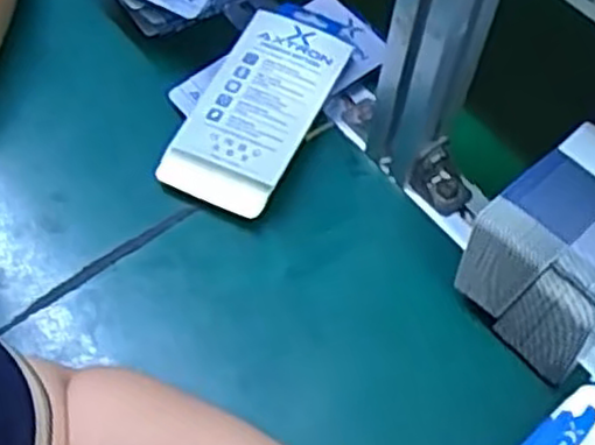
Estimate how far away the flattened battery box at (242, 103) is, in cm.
58.7
